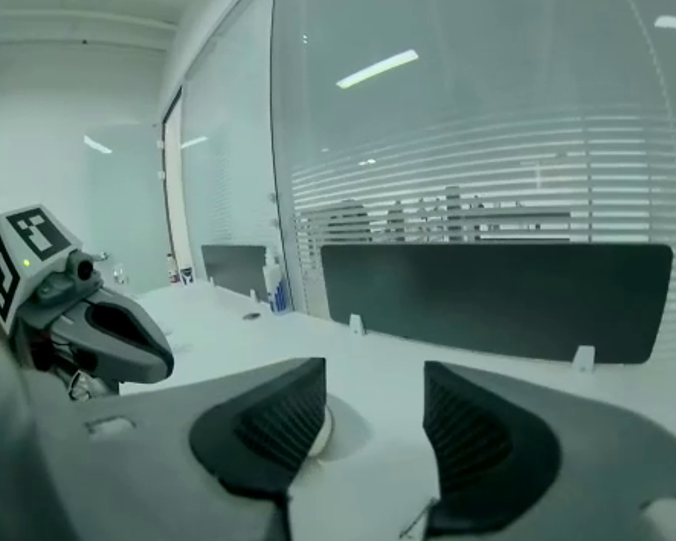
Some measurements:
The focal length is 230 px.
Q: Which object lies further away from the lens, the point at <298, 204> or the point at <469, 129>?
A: The point at <298, 204>.
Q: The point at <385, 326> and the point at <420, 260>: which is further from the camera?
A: The point at <385, 326>.
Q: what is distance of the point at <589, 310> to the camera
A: 10.7 inches.
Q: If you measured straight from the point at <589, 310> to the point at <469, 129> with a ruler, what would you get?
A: 17.0 inches.
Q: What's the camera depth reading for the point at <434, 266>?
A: 18.3 inches.
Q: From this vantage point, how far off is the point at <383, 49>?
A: 16.8 inches.
